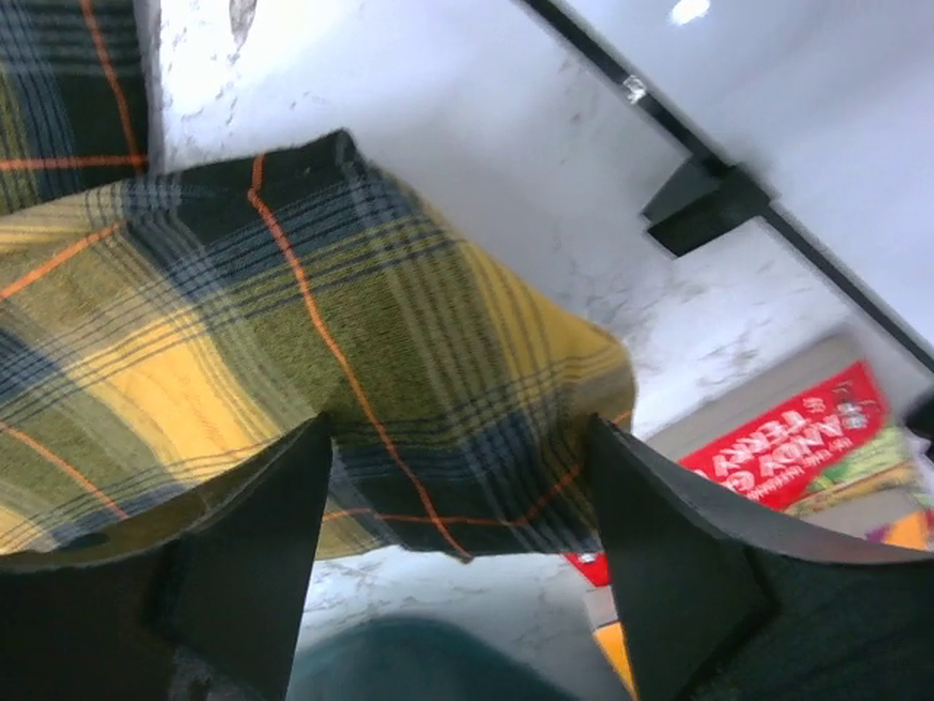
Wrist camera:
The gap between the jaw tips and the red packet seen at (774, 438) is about 0.125 m.
